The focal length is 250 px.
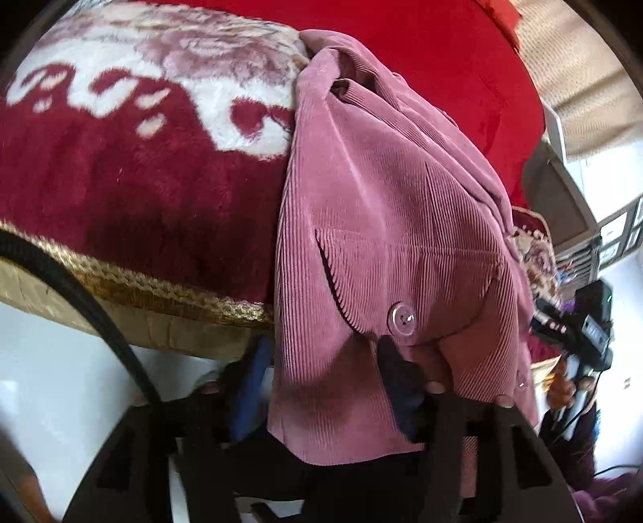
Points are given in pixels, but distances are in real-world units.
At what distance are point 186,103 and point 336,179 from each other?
9.3 cm

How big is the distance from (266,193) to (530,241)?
2.784 feet

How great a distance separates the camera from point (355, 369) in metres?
0.115

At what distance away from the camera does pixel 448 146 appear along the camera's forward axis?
0.673 ft

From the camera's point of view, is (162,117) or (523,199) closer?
(162,117)

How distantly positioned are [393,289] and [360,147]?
0.293 feet

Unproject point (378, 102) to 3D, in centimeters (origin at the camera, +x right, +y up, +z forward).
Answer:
(4.6, 13.8, 15.7)

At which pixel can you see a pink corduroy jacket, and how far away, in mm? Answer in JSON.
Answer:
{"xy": [386, 225], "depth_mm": 139}

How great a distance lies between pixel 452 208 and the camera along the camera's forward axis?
0.134 m

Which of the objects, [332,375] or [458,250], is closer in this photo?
[332,375]

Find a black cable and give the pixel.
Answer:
(80, 298)

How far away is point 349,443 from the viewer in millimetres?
106

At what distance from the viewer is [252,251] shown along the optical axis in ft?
0.371

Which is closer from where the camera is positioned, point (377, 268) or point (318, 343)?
point (318, 343)

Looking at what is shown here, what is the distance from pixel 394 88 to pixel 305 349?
28.1cm

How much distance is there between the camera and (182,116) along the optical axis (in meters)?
0.090

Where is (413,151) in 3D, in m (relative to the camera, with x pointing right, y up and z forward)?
(0.061, 0.082, 0.138)

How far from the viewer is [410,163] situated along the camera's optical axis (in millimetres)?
137

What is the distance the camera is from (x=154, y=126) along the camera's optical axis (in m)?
0.083

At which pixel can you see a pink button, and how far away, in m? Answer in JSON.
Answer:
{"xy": [401, 318], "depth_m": 0.135}
